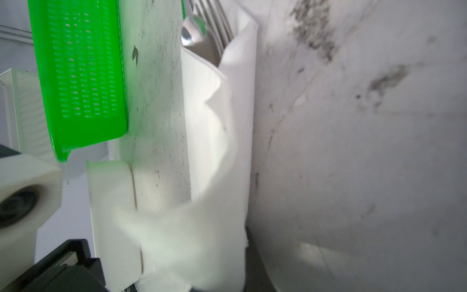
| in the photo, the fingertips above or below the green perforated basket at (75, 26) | below |
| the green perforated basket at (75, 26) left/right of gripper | left |
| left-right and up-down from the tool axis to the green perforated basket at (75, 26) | 22.3cm to the left; 12.0cm up |
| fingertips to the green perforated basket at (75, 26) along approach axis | 22.3cm |
